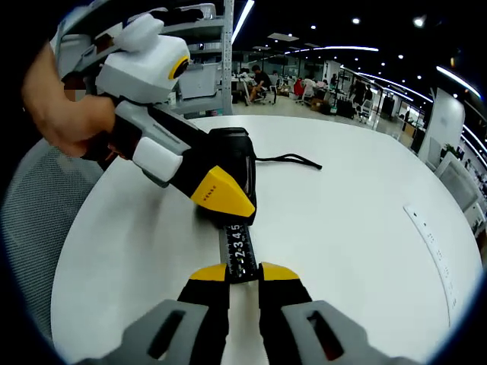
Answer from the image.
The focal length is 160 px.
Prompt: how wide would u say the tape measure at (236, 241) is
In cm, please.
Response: About 2.2 centimeters

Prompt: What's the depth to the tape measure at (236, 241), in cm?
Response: About 13.3 centimeters

